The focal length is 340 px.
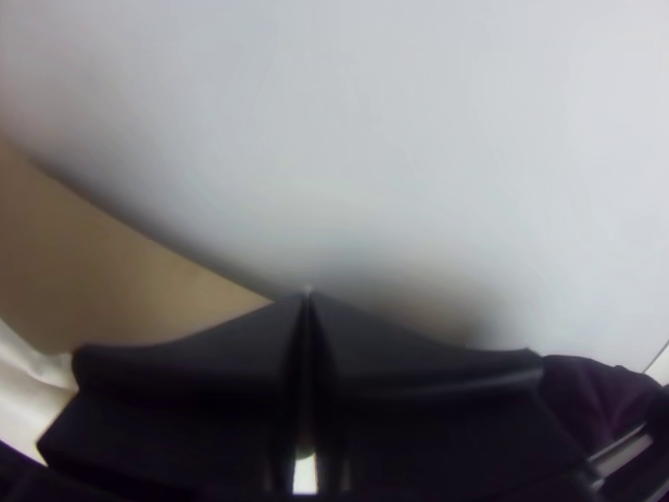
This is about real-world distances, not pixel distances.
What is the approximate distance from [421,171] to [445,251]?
0.121m

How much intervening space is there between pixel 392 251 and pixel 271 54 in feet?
1.014

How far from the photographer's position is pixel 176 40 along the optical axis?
1.205 feet

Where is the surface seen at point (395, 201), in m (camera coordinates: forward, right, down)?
(0.429, 0.080, -0.064)

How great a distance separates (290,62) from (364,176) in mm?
172

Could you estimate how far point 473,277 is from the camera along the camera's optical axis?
1.521 feet

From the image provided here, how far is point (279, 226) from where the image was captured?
19.18 inches

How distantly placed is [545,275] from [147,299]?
535 mm

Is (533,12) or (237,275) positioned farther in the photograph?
(237,275)

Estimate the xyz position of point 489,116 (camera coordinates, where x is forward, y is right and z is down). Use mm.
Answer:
(345, 187, -153)

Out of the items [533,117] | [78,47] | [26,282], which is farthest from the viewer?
[78,47]

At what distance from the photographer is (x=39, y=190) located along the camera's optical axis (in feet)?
1.258

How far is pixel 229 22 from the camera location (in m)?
0.345

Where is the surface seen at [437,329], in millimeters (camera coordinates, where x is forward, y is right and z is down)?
(525, 169, 130)

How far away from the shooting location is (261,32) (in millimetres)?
346

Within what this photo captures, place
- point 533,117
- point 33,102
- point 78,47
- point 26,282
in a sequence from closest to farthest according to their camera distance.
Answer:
point 26,282, point 533,117, point 78,47, point 33,102

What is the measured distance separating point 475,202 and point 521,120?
121 millimetres

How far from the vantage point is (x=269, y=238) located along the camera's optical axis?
50.1cm

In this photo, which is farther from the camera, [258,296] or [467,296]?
[467,296]

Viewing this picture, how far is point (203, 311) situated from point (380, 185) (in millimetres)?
264

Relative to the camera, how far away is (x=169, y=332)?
0.311 m

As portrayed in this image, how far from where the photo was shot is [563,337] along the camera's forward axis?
18.98 inches
